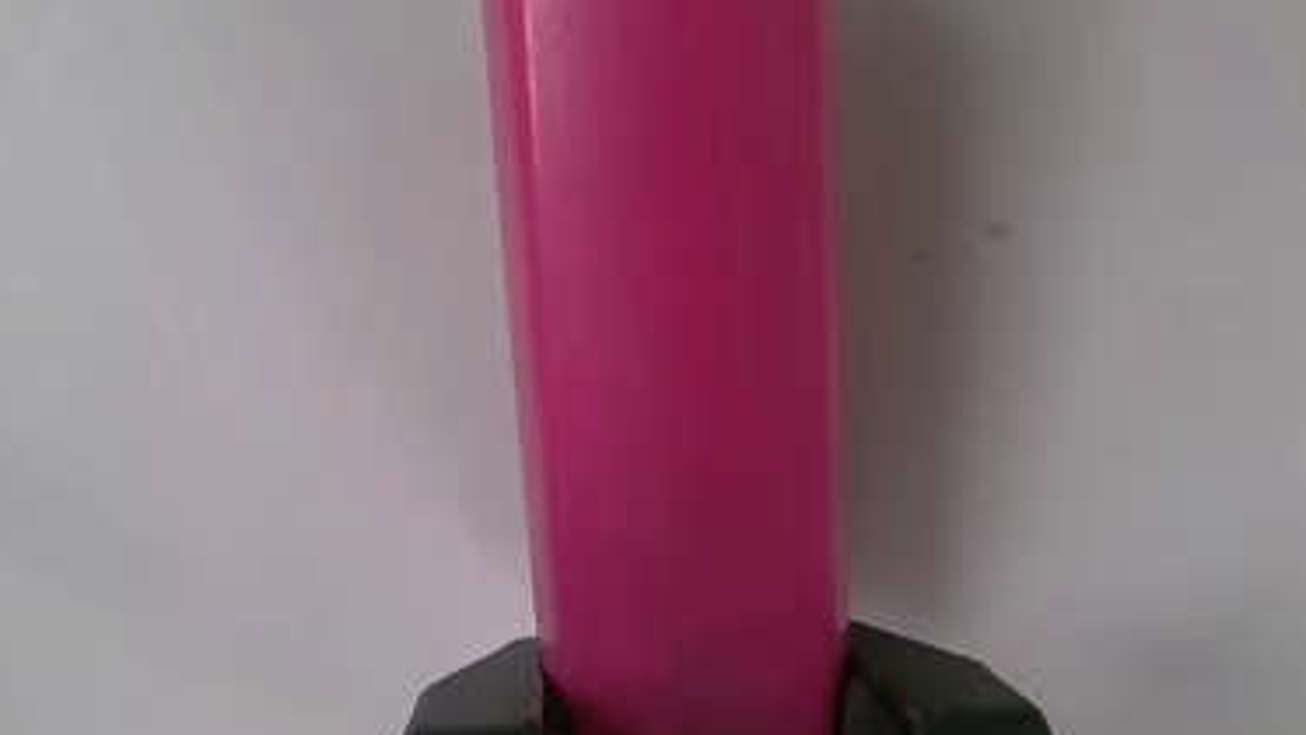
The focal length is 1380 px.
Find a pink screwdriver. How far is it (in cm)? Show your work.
Pixel: (656, 243)
Opposite edges: (519, 410), (834, 404)
Span in pixels = √((834 - 519)² + (410 - 404)²) = 315 px
Real span ≈ 1.9 cm
Depth = focal length · real span / span in pixels = 1380 · 1.9 / 315 = 8.3 cm
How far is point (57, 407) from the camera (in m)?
0.111
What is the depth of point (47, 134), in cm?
10.7
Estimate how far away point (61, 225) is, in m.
0.108
